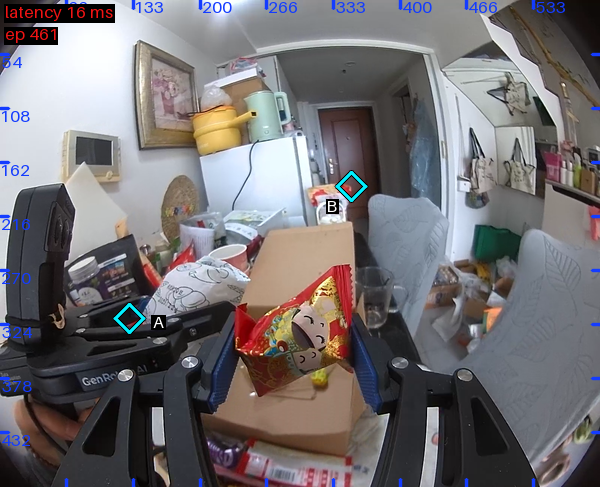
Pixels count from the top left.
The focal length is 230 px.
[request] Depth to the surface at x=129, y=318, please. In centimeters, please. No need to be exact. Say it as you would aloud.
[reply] Fifteen centimetres.
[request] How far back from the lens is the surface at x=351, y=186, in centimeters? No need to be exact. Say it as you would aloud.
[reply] Three hundred sixty-four centimetres.
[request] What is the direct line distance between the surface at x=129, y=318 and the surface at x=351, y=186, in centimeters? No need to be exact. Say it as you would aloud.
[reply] Three hundred eighty-five centimetres.
